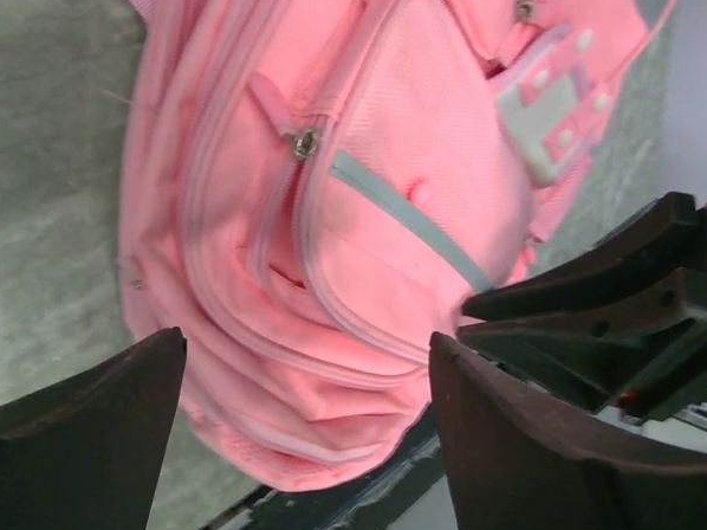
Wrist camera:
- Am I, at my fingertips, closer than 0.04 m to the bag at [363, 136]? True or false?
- False.
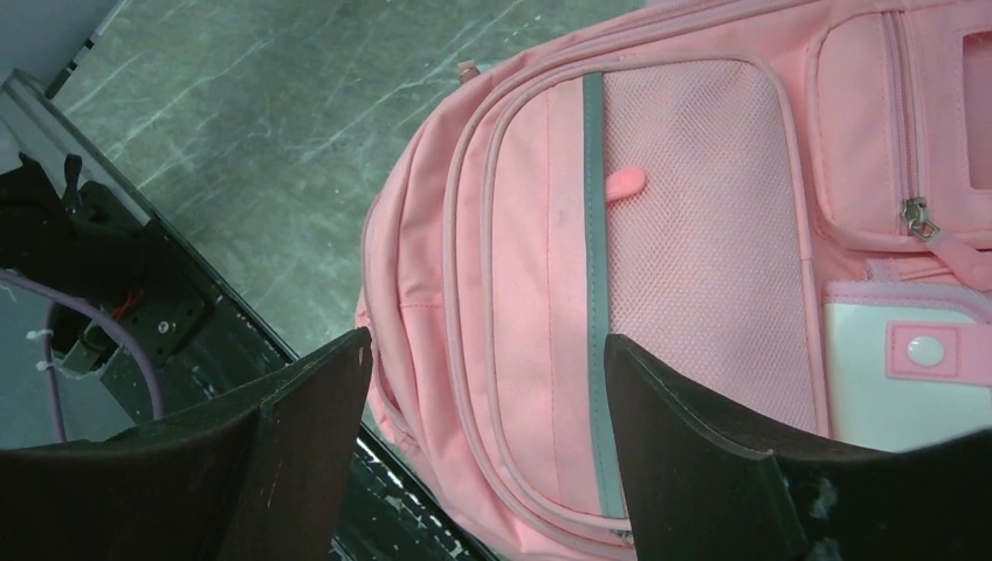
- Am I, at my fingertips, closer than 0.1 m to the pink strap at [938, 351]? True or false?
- False.
